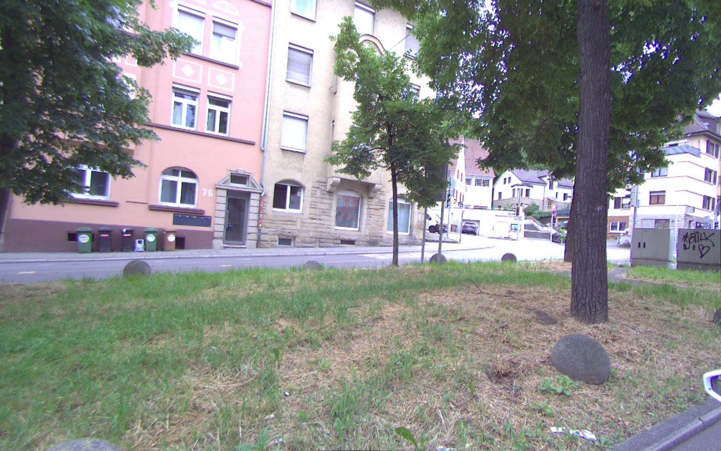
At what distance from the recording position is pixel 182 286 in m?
5.79

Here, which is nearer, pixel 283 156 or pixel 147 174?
pixel 147 174

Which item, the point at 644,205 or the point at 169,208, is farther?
the point at 644,205

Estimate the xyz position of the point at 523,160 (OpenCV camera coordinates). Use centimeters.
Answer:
(289, -118, 669)

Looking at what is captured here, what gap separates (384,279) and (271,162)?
1248 centimetres

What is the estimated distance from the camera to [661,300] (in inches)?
249

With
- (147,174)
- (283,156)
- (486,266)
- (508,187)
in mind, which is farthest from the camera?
(508,187)

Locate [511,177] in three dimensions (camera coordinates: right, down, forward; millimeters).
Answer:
(29075, -9659, 72679)

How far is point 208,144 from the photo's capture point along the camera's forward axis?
1643 centimetres

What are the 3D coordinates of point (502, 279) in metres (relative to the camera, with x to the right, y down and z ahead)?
(2.71, 0.96, 7.21)

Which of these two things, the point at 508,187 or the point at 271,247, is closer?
the point at 271,247

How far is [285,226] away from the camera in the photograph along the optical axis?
18.3 meters

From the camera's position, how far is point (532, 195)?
70.9 meters

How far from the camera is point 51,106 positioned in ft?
17.1

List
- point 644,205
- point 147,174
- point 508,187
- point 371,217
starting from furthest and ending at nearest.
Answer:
point 508,187, point 644,205, point 371,217, point 147,174

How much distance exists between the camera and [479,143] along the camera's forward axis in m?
7.18

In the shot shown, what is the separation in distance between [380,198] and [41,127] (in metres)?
16.7

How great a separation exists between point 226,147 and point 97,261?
741 centimetres

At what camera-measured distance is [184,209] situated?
632 inches

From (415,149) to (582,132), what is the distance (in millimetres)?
3947

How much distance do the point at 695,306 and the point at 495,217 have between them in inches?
1710

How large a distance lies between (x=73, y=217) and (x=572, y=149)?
1668 cm

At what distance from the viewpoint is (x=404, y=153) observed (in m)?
9.38
